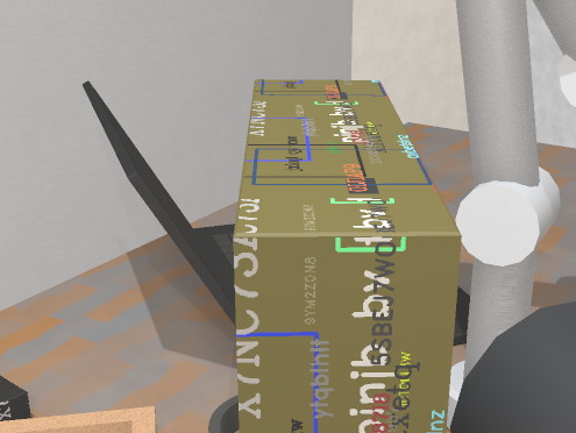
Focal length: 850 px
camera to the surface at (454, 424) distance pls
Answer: The camera is 28.5 centimeters from the surface at (454, 424).
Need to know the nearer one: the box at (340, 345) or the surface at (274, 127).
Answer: It looks like the box at (340, 345) is nearer.
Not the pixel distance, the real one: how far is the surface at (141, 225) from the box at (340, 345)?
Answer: 94.7 centimeters
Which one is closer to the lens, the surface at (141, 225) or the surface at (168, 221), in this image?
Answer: It's the surface at (168, 221).
